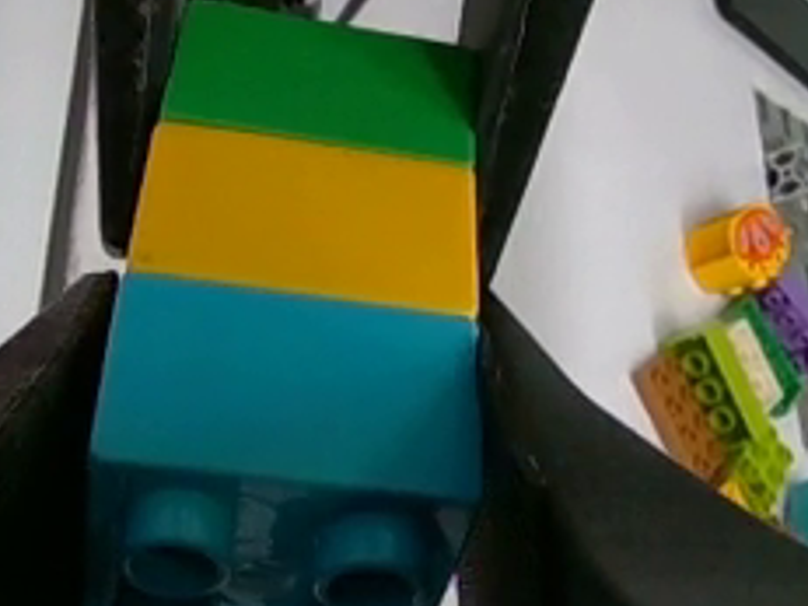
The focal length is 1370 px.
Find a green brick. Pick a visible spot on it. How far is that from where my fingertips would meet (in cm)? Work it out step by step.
Where the fingertips would meet: at (283, 305), depth ≈ 14.9 cm
Green brick: at (253, 71), depth ≈ 13.7 cm
Forward = object depth − fingertip depth = 13.7 − 14.9 = -1.2 cm
Right of the fingertips ≈ -0.3 cm
Down from the fingertips ≈ -2.5 cm
Distance = √(forward² + right² + down²) = √((-1.2)² + (-0.3)² + (-2.5)²) = 2.8 cm
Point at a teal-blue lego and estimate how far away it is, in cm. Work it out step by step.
Pixel: (285, 439)
Edge pixels: (92, 468), (466, 520)
Apparent size = √((466 − 92)² + (520 − 468)²) = 378 px
Actual size ≈ 3.0 cm
Distance from the camera = focal length × actual size ÷ apparent size = 1370 × 3.0 ÷ 378 = 10.9 cm
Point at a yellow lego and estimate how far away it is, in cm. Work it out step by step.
Pixel: (260, 211)
Edge pixels: (141, 194), (474, 242)
Apparent size = √((474 − 141)² + (242 − 194)²) = 336 px
Actual size ≈ 3.1 cm
Distance from the camera = focal length × actual size ÷ apparent size = 1370 × 3.1 ÷ 336 = 12.6 cm
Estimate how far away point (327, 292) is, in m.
0.119
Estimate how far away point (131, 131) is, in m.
0.144
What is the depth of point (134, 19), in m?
0.136
